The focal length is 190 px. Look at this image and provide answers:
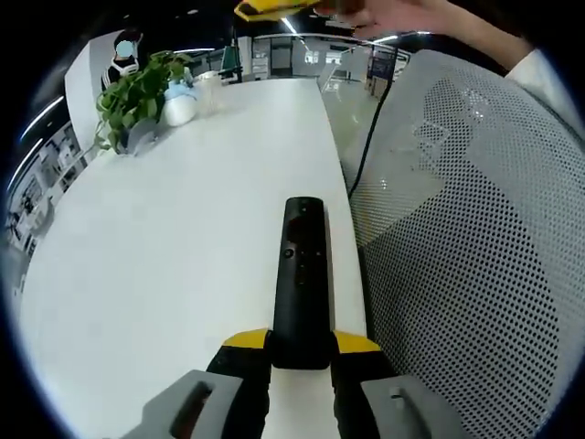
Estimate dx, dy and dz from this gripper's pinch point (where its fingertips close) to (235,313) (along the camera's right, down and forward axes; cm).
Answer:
(-5.1, 1.6, 1.6)

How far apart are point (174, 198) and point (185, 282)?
0.436 ft

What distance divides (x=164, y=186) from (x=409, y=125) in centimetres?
33.6

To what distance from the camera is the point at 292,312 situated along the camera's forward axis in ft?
0.392

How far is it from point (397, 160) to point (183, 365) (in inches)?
10.86

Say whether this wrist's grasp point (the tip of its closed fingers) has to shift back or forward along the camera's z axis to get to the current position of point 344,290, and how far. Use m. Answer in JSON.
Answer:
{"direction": "forward", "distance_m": 0.024}

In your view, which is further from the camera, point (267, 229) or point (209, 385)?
point (267, 229)

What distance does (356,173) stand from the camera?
0.239 metres

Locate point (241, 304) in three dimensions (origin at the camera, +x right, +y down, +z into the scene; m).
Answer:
(-0.049, 0.060, 0.145)

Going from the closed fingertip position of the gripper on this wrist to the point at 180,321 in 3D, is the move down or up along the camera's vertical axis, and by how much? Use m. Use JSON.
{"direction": "down", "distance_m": 0.029}

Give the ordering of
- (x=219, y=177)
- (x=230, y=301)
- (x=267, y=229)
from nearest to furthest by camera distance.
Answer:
(x=230, y=301), (x=267, y=229), (x=219, y=177)

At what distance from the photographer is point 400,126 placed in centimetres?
16.6

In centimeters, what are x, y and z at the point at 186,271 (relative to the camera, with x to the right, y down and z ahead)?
(-11.0, 3.9, 16.0)

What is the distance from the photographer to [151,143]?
1.204 feet

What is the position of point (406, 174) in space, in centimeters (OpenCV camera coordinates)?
(10.0, -5.4, 16.0)

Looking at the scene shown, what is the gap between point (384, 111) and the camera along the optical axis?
0.192 meters

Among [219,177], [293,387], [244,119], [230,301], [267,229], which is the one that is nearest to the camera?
[293,387]

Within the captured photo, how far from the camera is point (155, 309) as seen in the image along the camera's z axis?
133 millimetres

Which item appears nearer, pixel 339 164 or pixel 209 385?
pixel 209 385

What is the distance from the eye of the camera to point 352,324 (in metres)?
0.133

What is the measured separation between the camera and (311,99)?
51.4 centimetres

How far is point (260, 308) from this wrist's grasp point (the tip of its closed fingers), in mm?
38

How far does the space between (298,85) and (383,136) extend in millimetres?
765

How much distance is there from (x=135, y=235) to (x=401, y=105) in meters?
0.362

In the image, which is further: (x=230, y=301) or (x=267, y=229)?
(x=267, y=229)

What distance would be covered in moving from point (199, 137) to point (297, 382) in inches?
17.48

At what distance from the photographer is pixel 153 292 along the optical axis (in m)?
0.143
